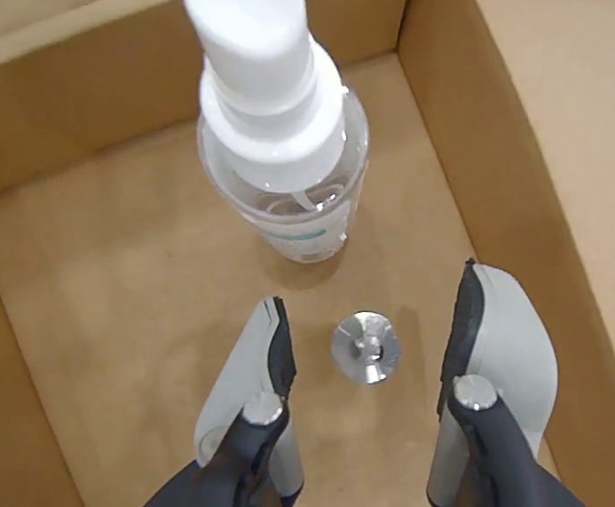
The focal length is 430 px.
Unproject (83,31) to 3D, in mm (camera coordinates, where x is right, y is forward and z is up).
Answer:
(-67, 144, 66)

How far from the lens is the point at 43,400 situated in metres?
0.195

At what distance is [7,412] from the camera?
0.176 meters

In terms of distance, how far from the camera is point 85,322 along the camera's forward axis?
0.651 feet

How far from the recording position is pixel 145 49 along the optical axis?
0.521ft

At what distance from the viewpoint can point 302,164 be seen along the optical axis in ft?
0.284

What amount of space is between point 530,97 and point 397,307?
0.331 ft

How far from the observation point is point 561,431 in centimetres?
16.2

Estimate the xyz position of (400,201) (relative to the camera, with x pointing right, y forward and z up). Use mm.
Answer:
(42, 195, 24)

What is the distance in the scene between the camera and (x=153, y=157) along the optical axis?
0.205 m

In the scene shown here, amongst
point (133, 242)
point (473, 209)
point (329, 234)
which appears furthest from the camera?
point (133, 242)

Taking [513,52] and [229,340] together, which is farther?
[229,340]

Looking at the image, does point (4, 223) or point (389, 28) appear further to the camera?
point (4, 223)

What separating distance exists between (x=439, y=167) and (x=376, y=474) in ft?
0.475

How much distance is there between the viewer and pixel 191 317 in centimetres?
19.6

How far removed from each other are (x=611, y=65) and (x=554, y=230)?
7.5cm

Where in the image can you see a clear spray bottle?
(280,142)

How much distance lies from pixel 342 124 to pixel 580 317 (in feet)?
0.344
